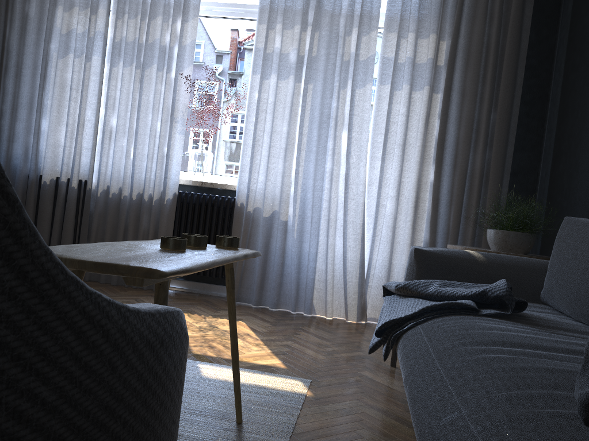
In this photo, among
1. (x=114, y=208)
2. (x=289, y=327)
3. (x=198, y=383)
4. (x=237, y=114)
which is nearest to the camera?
(x=198, y=383)

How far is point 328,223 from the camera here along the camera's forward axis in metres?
3.47

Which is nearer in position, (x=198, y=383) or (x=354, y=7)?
(x=198, y=383)

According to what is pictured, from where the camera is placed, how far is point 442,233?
11.2 ft

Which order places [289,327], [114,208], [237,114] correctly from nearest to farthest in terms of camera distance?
[289,327] → [114,208] → [237,114]

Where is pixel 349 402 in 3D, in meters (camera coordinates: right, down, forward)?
(0.20, 0.65, 1.89)

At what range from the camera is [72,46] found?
3839mm

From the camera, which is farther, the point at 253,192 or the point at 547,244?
the point at 253,192

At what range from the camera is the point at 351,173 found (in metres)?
3.43

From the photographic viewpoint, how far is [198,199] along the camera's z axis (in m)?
3.69

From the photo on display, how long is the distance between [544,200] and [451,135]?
2.43ft

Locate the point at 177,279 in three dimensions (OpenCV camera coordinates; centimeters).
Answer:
(-89, 39, 386)

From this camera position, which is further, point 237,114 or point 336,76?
point 237,114

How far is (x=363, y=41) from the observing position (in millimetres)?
3435

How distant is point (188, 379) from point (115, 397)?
1.66 metres

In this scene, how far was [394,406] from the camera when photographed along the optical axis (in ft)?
6.27

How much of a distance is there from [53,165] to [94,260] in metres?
3.34

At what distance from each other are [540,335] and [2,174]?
1.44 metres

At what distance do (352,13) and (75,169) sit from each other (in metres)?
2.27

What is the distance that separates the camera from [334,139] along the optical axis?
3.47 meters

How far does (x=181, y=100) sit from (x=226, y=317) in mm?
1613

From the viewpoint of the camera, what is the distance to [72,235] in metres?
3.80

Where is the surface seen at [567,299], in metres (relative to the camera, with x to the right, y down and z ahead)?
(0.94, 0.24, 1.76)
